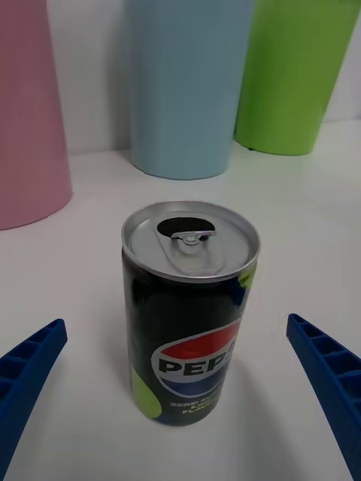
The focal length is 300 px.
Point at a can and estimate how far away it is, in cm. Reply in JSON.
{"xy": [189, 316], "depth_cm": 10.0}
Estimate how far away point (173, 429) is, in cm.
14.8
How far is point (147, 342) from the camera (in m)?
0.115
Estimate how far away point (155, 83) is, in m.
0.348
